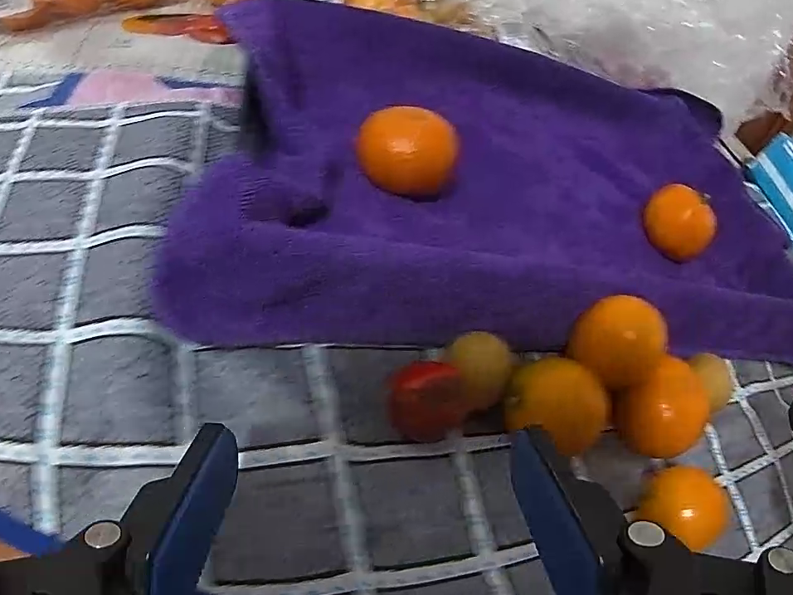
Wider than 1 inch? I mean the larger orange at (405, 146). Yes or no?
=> Yes
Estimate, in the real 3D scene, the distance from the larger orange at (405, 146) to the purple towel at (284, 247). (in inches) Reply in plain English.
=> Close to 3.3 inches.
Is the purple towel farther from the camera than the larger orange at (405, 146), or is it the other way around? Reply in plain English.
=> Farther: the larger orange
